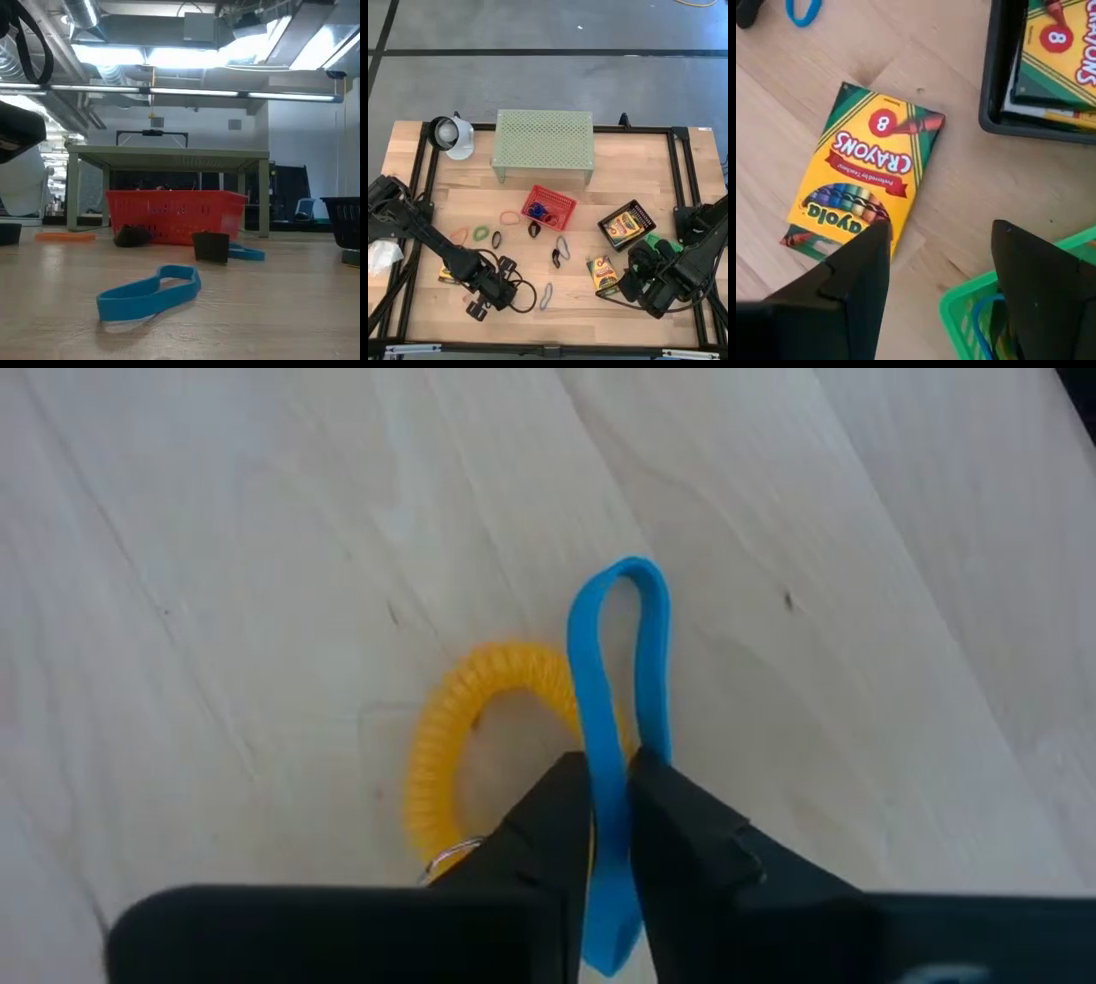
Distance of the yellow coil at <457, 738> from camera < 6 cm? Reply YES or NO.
NO
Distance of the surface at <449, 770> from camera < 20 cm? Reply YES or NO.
YES
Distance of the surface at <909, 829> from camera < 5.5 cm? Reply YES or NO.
NO
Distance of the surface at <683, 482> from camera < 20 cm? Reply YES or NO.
YES
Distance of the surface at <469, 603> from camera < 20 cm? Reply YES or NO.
YES
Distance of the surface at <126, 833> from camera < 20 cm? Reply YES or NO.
YES
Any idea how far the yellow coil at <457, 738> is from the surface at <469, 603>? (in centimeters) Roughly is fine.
I'd say 3 cm.
